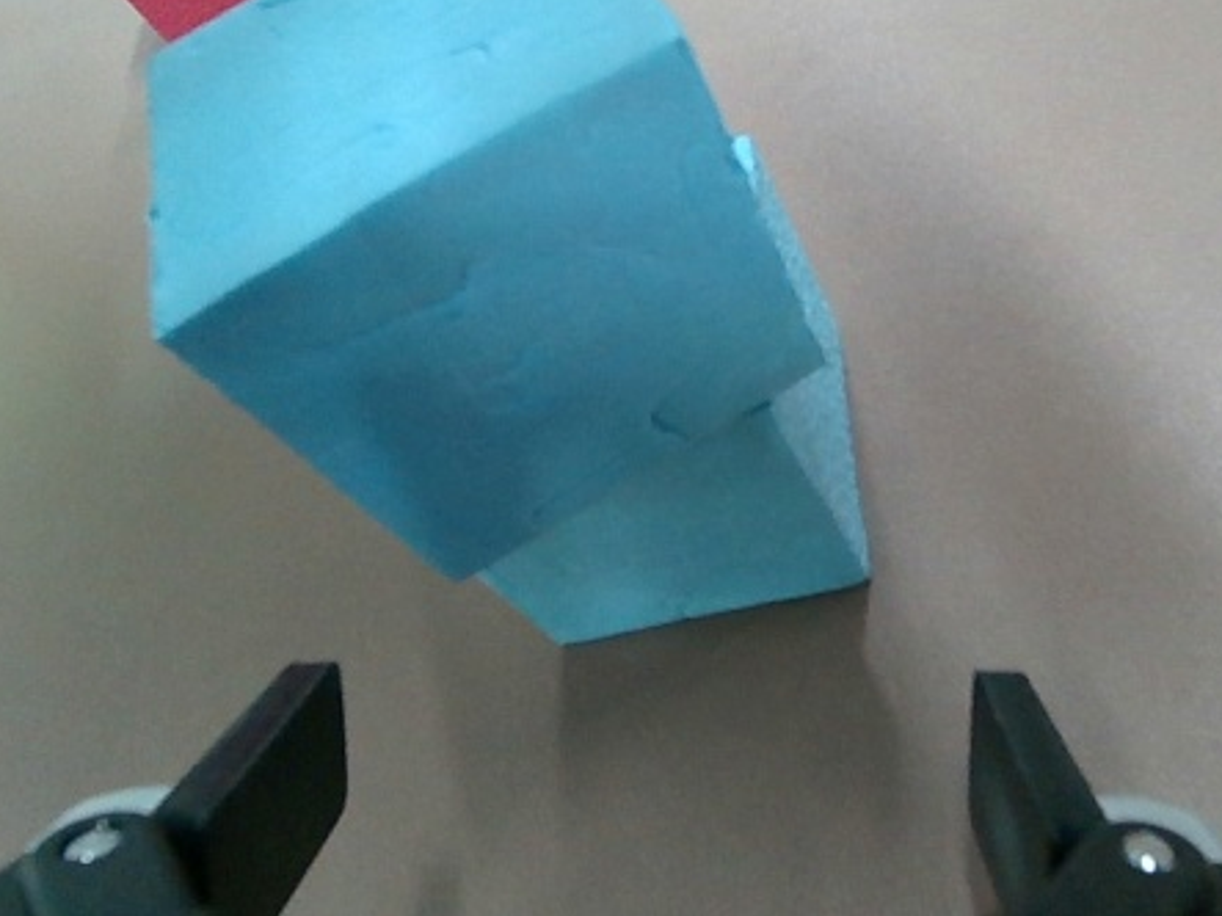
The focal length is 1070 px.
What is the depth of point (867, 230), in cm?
24.7
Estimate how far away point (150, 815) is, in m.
0.11
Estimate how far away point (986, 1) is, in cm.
28.2
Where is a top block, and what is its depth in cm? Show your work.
Position in the image: (462, 280)
Edges: (203, 374), (701, 83)
Size in the image = √((701 − 203)² + (374 − 83)²) = 577 px
Real size ≈ 5.9 cm
Depth = focal length × real size / size in the image = 1070 × 5.9 / 577 = 10.9 cm
